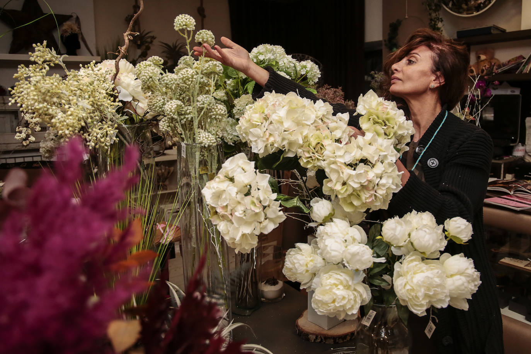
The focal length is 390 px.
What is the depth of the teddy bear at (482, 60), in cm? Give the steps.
Edge pixels: (469, 65), (500, 65)
True span ≈ 29.0 cm
Span in pixels = 500 - 469 = 31 px
Distance = focal length · true span / span in pixels = 390 · 29.0 / 31 = 364.8 cm
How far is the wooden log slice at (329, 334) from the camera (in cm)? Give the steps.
Edge pixels: (295, 323), (355, 333)
True span ≈ 15.1 cm
Span in pixels = √((355 - 295)² + (333 - 323)²) = 61 px
Distance = focal length · true span / span in pixels = 390 · 15.1 / 61 = 96.5 cm
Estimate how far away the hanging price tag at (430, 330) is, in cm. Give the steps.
Edge pixels: (430, 319), (430, 338)
True span ≈ 3.6 cm
Span in pixels = 338 - 319 = 19 px
Distance = focal length · true span / span in pixels = 390 · 3.6 / 19 = 73.9 cm
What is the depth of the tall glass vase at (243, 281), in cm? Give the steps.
Edge pixels: (243, 253), (246, 315)
True span ≈ 17.4 cm
Span in pixels = √((246 - 243)² + (315 - 253)²) = 62 px
Distance = focal length · true span / span in pixels = 390 · 17.4 / 62 = 109.5 cm
